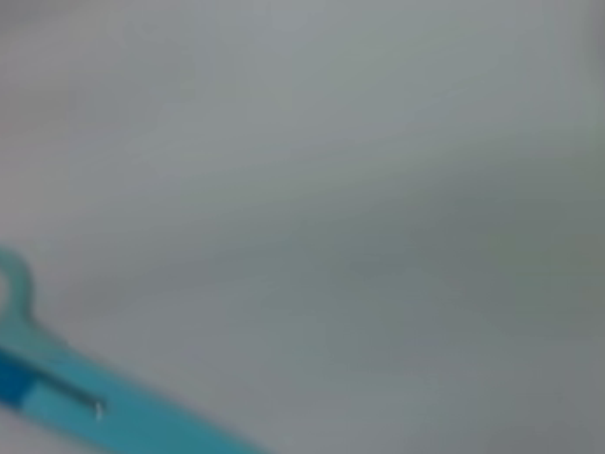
As the crow flies, the scissors at pixel (56, 390) to the spot at pixel (74, 346) is 0.7 inches.
The depth of the scissors at pixel (56, 390) is 10.9 inches.
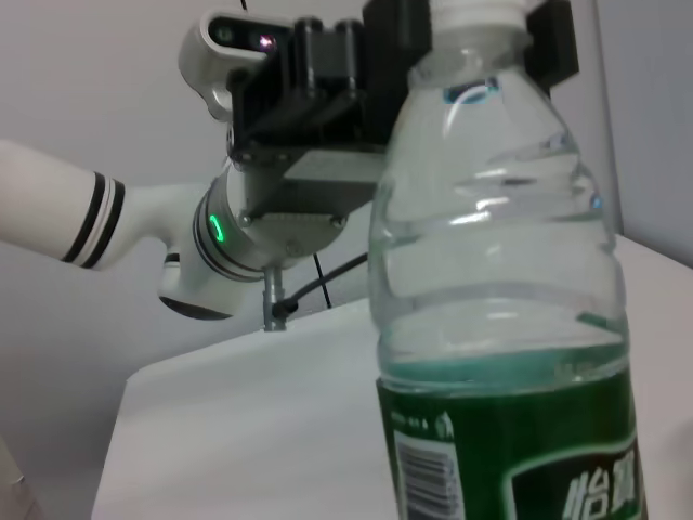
As the crow flies, the spot at pixel (327, 418) to the spot at pixel (88, 120) is 15.6 inches.
The depth of the spot at pixel (133, 259) is 29.0 inches.
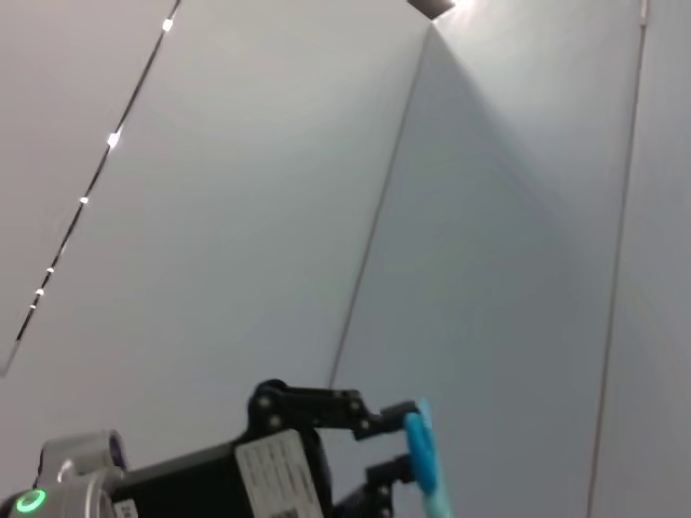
As the crow flies, the spot at pixel (541, 29) to the spot at pixel (433, 298) is 14.7 inches.
The depth of the spot at pixel (634, 365) is 21.6 inches.
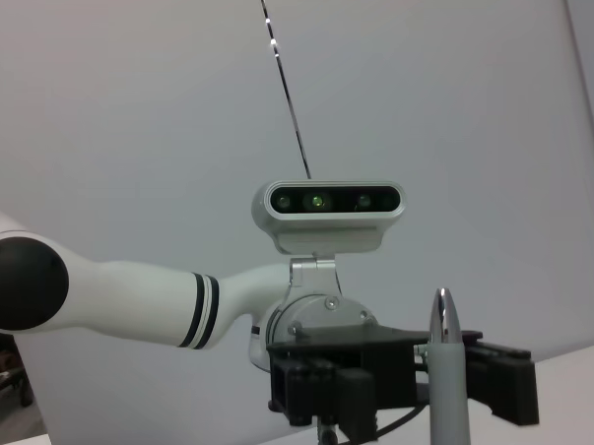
As the crow flies, the spot at pixel (575, 45) to the spot at pixel (289, 31) is 14.9 inches.
The depth of the spot at pixel (379, 27) is 30.4 inches.
